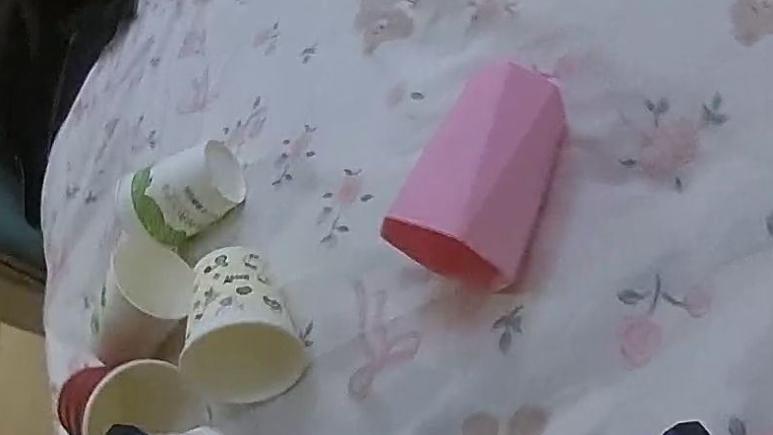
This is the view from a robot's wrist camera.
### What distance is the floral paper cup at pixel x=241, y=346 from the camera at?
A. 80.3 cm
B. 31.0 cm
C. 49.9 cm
B

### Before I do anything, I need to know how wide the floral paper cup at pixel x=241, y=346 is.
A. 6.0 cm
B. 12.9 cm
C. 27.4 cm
A

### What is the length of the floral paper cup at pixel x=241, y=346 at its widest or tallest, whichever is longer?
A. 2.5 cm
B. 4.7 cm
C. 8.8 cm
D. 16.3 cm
C

